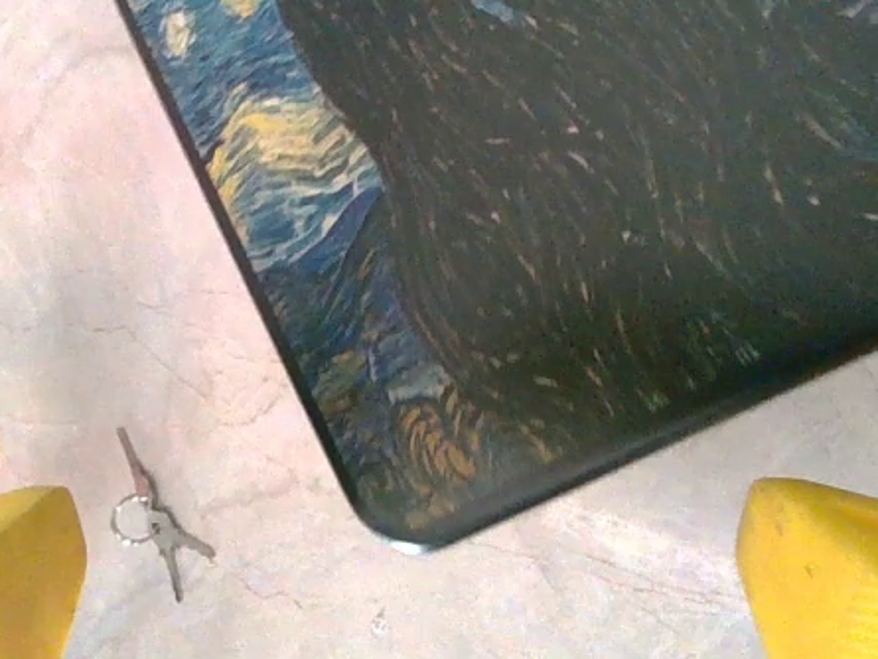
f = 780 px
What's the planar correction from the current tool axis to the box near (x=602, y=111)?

right 2.3 cm; up 4.4 cm

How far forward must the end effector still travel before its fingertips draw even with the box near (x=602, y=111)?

2.3 cm

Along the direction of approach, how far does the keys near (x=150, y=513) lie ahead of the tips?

17.7 cm

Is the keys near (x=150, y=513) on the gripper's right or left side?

left

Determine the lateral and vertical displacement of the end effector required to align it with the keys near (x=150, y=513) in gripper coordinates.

left 10.8 cm; down 18.4 cm

